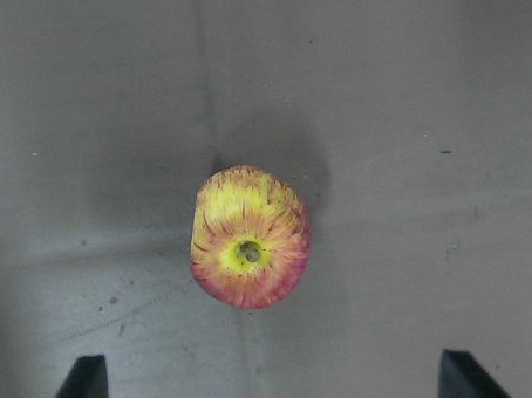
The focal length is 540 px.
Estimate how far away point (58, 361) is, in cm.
34.1
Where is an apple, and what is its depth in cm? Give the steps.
Location: (252, 228)
Edge pixels: (243, 307), (259, 169)
Apparent span = sqrt((259 - 243)^2 + (307 - 169)^2) = 139 px
True span ≈ 7.1 cm
Depth = focal length * true span / apparent span = 540 * 7.1 / 139 = 27.6 cm
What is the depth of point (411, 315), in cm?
33.5
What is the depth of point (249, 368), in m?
0.340
